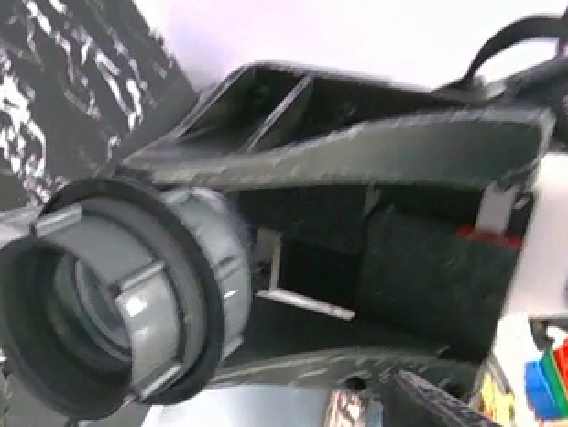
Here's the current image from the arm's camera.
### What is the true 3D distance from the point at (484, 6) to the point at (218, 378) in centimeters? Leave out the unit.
63.1

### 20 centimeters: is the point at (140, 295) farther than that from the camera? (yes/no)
No.

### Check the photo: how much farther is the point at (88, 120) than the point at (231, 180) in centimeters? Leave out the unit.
41.9

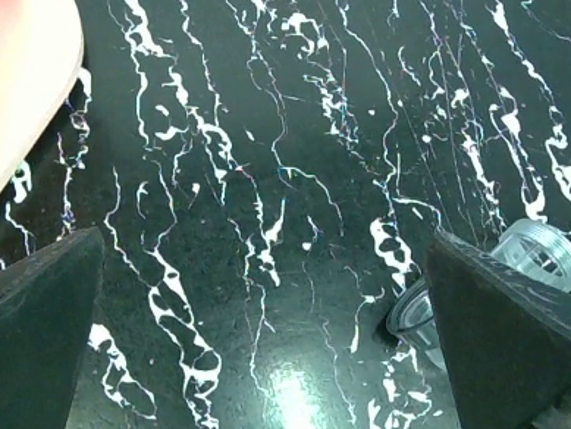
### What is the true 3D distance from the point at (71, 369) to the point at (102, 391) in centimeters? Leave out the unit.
25.7

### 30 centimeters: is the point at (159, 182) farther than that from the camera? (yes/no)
Yes.

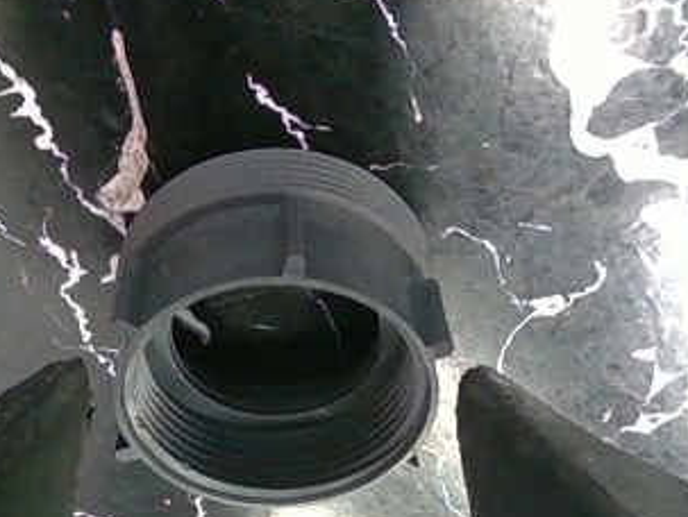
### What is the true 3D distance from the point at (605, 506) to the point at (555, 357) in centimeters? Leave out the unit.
9.5

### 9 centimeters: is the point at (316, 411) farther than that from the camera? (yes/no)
Yes.

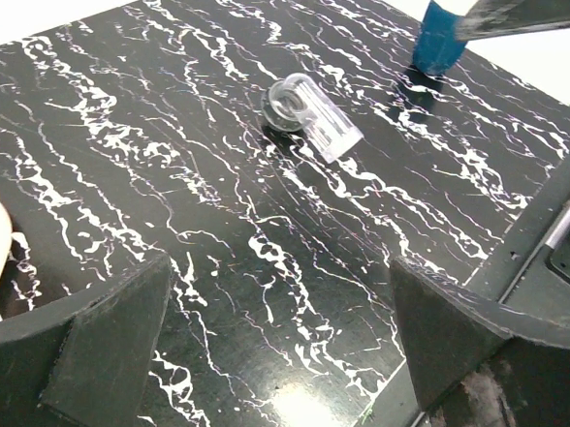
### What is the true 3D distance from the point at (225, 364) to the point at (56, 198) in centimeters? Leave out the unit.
27.0

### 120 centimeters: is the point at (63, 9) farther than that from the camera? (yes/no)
No.

